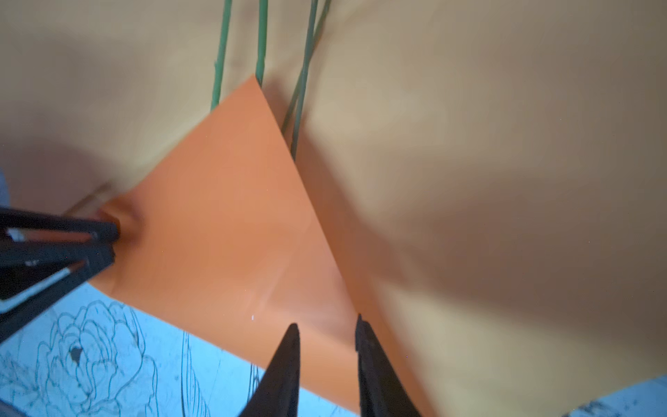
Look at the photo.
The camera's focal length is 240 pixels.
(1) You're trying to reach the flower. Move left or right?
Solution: Left.
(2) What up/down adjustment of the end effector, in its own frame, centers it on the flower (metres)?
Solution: Down: 0.131 meters.
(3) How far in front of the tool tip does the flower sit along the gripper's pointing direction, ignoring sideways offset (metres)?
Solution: Approx. 0.060 meters.
